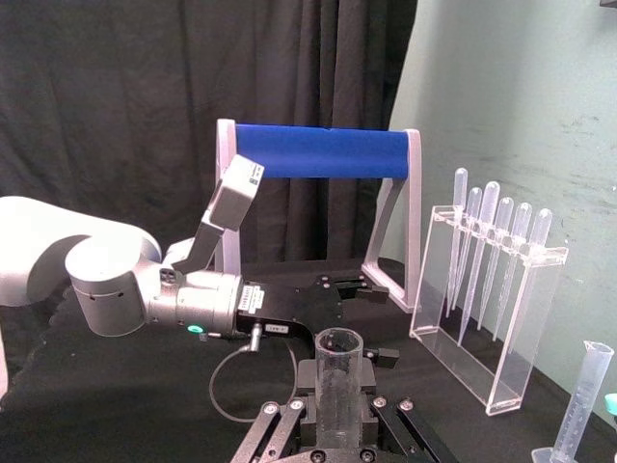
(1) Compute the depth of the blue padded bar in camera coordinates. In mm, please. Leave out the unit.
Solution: 512
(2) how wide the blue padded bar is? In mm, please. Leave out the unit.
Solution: 66
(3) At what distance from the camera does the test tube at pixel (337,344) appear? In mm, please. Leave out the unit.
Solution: 146
